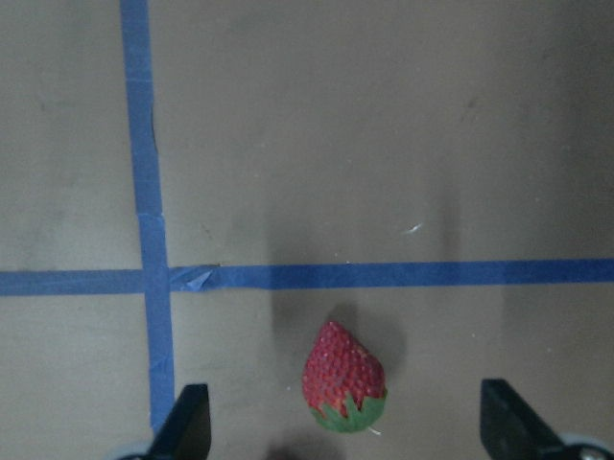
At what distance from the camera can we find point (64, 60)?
16.2 cm

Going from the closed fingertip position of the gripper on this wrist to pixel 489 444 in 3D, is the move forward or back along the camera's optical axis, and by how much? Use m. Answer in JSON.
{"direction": "back", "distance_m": 0.021}

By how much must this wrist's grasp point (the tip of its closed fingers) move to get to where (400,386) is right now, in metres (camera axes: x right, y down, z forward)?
(0.026, 0.007, 0.026)

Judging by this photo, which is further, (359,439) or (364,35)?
(359,439)

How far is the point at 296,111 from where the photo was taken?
6.58 inches

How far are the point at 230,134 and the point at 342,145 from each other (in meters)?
0.043

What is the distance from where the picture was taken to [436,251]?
0.177m

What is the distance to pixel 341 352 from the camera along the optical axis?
16.5 centimetres

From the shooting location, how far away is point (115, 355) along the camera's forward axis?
182 millimetres

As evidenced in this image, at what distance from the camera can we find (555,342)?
0.184 m

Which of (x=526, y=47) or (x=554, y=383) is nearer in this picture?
(x=526, y=47)

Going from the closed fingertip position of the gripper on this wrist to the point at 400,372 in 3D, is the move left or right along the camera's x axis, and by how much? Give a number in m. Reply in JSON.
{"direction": "right", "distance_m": 0.026}

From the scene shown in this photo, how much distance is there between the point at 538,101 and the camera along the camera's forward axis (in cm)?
16.8

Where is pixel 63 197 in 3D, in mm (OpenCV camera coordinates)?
(-94, -13, 171)

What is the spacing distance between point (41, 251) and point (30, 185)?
26mm

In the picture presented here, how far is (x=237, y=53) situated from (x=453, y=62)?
80 mm

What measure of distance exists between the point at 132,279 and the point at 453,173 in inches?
5.20

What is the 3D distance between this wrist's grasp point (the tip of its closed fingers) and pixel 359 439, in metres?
0.044

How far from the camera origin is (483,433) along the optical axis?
0.145m

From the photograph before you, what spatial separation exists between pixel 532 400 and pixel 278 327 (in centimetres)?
11.2

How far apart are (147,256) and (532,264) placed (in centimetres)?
15.3

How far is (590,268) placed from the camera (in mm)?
179

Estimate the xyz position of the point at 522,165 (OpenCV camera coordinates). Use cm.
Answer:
(8.3, -2.6, 17.2)

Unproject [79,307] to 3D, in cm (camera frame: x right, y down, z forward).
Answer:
(-9.2, 3.0, 17.8)
